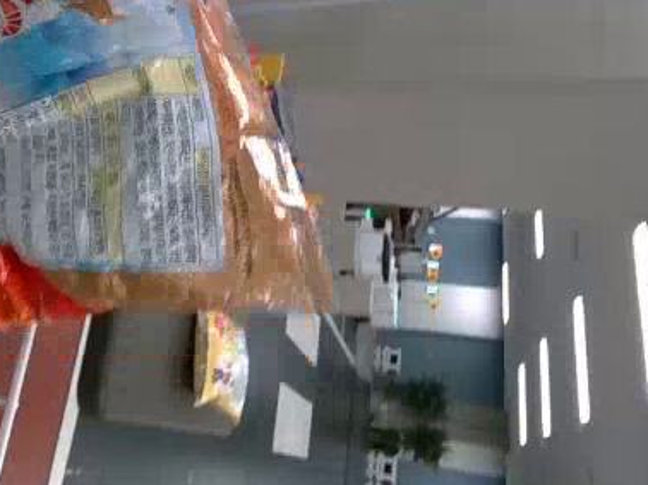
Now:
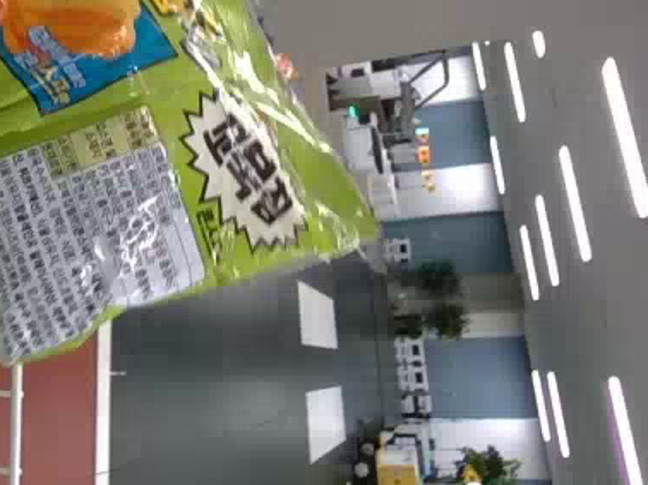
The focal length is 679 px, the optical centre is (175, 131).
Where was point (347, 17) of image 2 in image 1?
[383, 163]
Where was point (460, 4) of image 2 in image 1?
[503, 173]
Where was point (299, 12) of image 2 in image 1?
[335, 149]
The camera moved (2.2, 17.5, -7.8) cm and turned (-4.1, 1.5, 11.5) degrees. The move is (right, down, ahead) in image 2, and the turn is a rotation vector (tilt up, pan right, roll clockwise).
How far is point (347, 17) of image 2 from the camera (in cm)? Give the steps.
Match in image 1: (383, 163)
Lens distortion: small
With the camera's turn undone = (383, 163) rotated by (4.1, -1.5, -11.5) degrees = (361, 75)
Parallax in y = 75 - 17 = 58 px
Pixels from centre = 75 - 131 = -56 px
Depth = (focal length · move down - pixels from centre · move ahead) / parallax = (679 · 17.5 - (-56) · (-7.8)) / 58 = (11882.5 - 436.8) / 58 = 11445.7 / 58 = 197.3 cm
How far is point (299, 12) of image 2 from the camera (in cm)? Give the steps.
Match in image 1: (335, 149)
Lens distortion: small
With the camera's turn undone = (335, 149) rotated by (4.1, -1.5, -11.5) degrees = (312, 70)
Parallax in y = 70 - 12 = 58 px
Pixels from centre = 70 - 131 = -61 px
Depth = (focal length · move down - pixels from centre · move ahead) / parallax = (679 · 17.5 - (-61) · (-7.8)) / 58 = (11882.5 - 475.8) / 58 = 11406.7 / 58 = 196.7 cm
